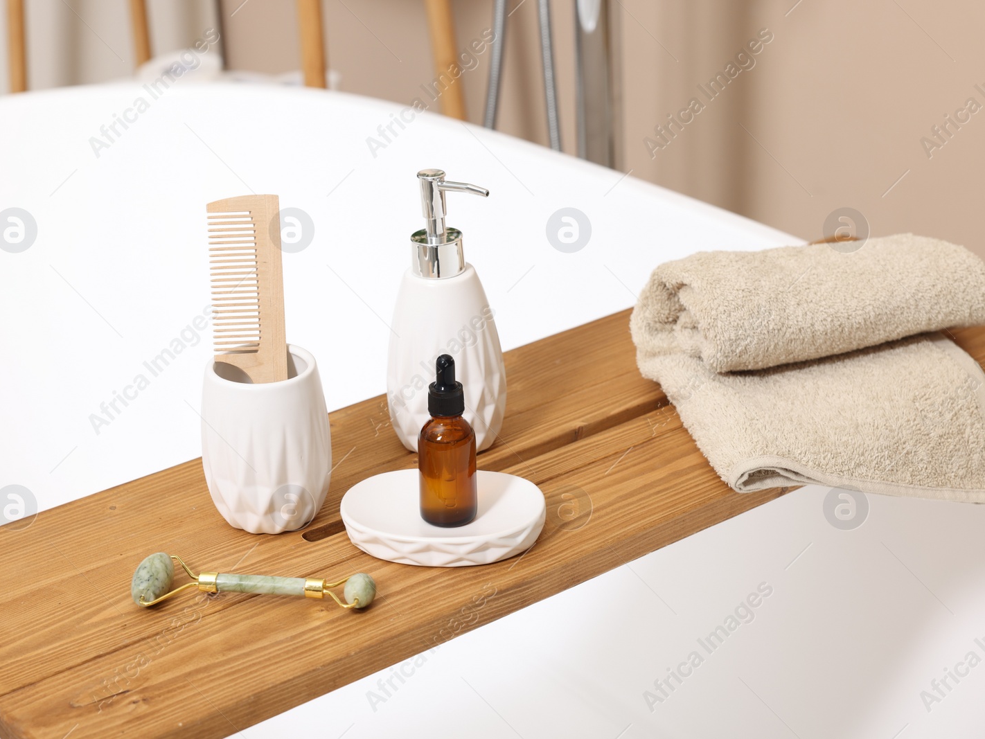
line length the wooden comb located at (x=248, y=286) to the amber glass bottle located at (x=447, y=454): 15.8 cm
the wooden comb located at (x=248, y=286) span across: 4.1 cm
gripper opening for the amber glass bottle located at (x=447, y=454): 3.3 cm
the white soap dispenser located at (x=443, y=325) aperture needed: 6.5 cm
required jaw opening for the white ceramic cup located at (x=267, y=444): 7.5 cm
